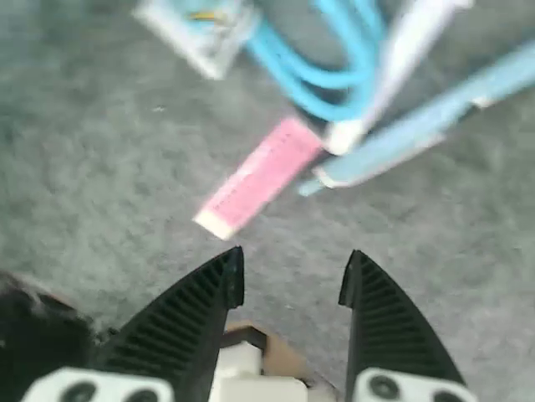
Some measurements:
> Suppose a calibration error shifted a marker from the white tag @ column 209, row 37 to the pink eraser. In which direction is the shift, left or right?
Right
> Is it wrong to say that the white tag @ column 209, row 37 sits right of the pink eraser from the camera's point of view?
Yes
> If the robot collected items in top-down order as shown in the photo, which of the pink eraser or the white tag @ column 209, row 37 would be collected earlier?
The white tag
